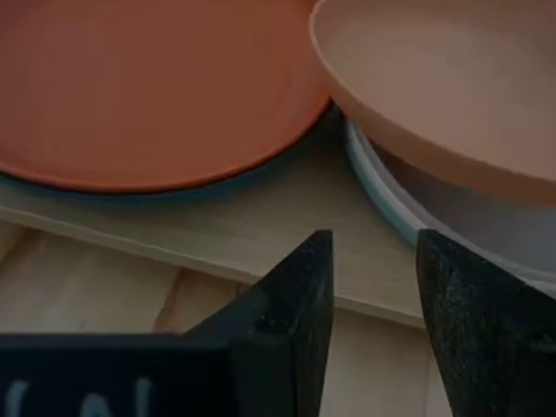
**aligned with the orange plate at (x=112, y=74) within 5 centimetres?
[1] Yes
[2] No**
2

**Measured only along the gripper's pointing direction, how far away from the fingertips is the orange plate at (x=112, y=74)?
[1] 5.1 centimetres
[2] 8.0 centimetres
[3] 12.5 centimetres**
3

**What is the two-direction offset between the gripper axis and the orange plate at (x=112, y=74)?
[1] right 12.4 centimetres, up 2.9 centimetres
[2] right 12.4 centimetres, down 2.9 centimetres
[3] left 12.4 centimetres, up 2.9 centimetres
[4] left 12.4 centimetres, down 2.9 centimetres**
3

